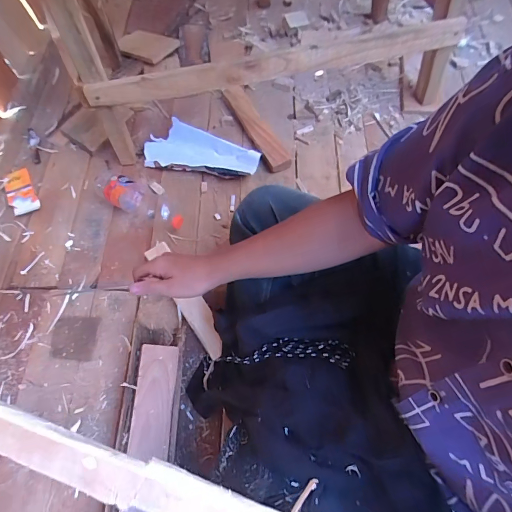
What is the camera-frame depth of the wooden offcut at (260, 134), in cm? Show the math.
Edge pixels: (231, 87), (284, 170)
Actual size parallel to the image plane ≈ 23.4 cm
Apparent size = sqrt((284 - 231)^2 + (170 - 87)^2) = 98 px
Focal length ≈ 360 px
Distance = focal length * actual size / apparent size = 360 * 23.4 / 98 = 86.0 cm
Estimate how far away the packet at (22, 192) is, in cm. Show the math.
Edge pixels: (12, 172), (28, 213)
Actual size parallel to the image plane ≈ 9.8 cm
Apparent size = sqrt((28 - 12)^2 + (213 - 172)^2) = 44 px
Distance = focal length * actual size / apparent size = 360 * 9.8 / 44 = 80.2 cm
